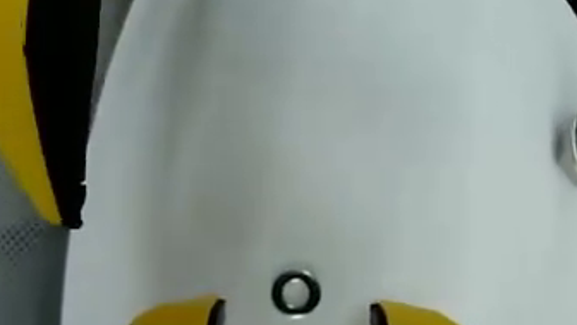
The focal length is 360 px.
[INFO] width (the small washer at (297, 291)): 20 mm
[INFO] the small washer at (297, 291) observed depth: 138 mm
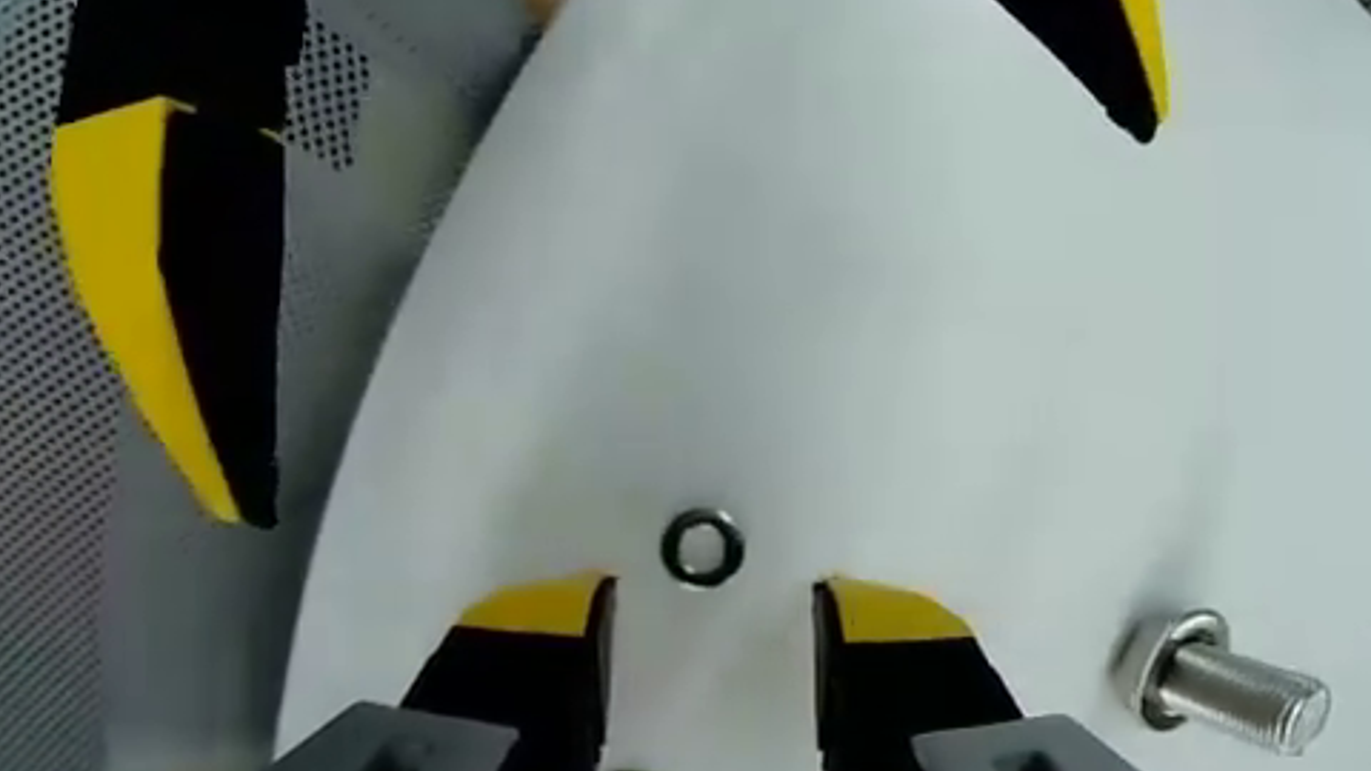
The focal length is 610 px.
[INFO] width (the dark washer at (698, 546)): 20 mm
[INFO] the dark washer at (698, 546) observed depth: 138 mm
